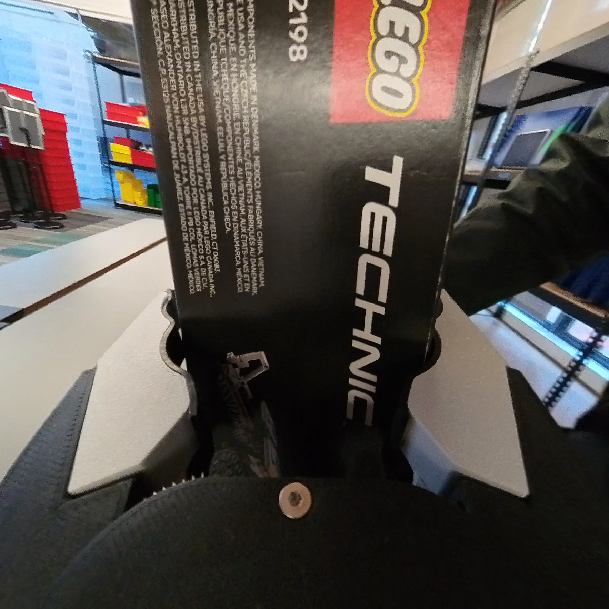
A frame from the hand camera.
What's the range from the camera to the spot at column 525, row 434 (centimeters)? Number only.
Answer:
6.4
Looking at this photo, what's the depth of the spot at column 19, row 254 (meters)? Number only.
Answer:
2.332
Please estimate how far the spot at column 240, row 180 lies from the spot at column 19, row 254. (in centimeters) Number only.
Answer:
329.8
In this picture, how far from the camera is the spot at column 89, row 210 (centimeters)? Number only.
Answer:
390.5
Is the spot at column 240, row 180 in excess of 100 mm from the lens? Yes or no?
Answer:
No
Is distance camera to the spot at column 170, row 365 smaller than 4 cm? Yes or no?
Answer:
No
